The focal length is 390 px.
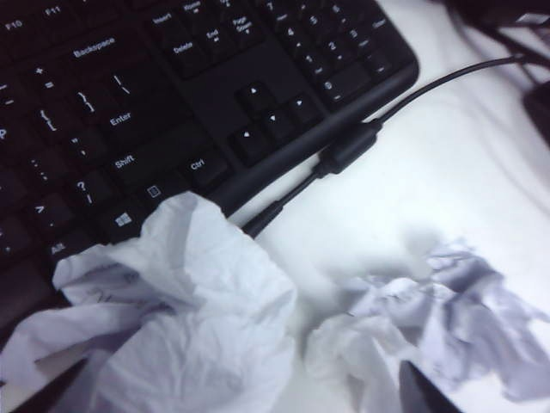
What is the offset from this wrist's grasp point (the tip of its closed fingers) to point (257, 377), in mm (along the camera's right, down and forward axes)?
(1, 19, 36)

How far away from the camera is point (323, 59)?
0.736 ft

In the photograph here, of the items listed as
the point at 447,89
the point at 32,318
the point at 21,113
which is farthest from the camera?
the point at 447,89

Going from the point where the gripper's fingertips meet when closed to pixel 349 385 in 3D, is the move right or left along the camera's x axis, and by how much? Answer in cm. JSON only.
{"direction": "right", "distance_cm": 4.2}

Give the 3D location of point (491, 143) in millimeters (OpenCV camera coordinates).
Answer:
(140, -43, 264)

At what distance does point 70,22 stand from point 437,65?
22.8 centimetres

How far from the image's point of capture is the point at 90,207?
16.8 cm

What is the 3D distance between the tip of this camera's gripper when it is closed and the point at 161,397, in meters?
0.04

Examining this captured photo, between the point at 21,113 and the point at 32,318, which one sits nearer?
the point at 32,318

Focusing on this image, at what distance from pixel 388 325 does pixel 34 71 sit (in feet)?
0.64

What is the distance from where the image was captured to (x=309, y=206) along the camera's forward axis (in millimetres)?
219

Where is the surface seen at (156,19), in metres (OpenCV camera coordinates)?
(-0.063, -0.095, 0.198)

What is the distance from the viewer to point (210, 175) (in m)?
0.19

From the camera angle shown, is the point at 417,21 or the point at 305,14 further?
the point at 417,21

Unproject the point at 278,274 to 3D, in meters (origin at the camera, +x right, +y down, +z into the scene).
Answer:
(-0.002, 0.026, 0.151)

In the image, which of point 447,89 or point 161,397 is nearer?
point 161,397

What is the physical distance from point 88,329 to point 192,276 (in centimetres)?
5.5

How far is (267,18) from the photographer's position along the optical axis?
8.62 inches

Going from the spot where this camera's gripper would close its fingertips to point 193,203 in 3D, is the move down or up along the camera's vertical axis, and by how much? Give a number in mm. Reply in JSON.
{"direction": "up", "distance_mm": 39}

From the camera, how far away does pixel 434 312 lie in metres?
0.18

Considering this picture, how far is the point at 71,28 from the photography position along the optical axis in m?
0.18

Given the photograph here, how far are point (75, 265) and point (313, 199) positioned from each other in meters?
0.12

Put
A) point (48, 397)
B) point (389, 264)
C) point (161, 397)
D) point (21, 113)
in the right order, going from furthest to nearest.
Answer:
point (389, 264)
point (21, 113)
point (161, 397)
point (48, 397)

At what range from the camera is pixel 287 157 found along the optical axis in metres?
0.20

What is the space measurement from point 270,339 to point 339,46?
0.17 m

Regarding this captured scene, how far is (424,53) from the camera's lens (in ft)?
0.91

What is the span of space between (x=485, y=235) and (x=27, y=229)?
9.50 inches
